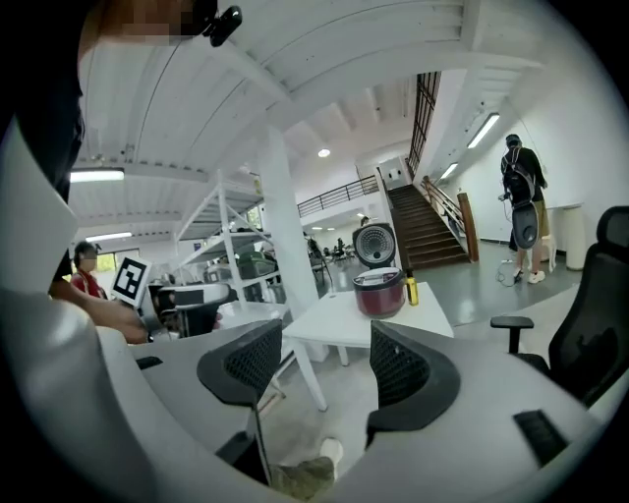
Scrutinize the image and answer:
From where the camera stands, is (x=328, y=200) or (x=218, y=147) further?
(x=328, y=200)

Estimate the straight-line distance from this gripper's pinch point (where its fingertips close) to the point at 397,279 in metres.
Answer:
0.61

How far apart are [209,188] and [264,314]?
8.027ft

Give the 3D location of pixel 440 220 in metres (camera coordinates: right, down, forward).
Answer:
(3.078, -0.762, 3.191)

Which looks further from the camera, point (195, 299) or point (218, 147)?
point (218, 147)

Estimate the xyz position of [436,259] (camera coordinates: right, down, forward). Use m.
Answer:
(2.342, 0.202, 2.570)

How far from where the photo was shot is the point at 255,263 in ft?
4.23

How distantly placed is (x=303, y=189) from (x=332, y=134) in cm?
294.0

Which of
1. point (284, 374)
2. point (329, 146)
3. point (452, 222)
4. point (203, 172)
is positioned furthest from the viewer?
point (329, 146)

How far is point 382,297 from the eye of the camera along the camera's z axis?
592 millimetres

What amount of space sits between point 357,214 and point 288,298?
18.745 ft

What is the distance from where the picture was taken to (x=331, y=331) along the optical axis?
0.68m

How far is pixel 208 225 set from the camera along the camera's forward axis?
6.029ft

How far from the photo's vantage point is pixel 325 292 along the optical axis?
3.08 meters

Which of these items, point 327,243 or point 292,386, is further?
point 327,243

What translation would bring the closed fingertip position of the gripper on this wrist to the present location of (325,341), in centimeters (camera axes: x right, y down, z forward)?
(2.6, 37.9, 52.7)

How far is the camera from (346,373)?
114.4cm

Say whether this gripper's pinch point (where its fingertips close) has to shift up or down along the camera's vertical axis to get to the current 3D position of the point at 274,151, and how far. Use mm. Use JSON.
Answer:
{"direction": "up", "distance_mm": 1093}

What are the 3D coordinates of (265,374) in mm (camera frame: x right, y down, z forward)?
(-33, 75, 70)

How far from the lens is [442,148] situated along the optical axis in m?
2.32

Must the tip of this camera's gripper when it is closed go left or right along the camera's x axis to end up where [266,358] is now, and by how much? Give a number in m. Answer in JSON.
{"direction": "left", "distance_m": 0.025}

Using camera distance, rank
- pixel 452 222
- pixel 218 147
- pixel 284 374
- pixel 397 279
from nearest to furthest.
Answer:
pixel 397 279, pixel 284 374, pixel 218 147, pixel 452 222

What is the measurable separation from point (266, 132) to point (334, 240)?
5.88 meters

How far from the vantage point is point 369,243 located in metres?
0.92

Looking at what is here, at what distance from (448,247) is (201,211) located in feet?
13.90

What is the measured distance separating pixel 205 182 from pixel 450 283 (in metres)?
4.32

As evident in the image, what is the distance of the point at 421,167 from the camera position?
3.68 metres
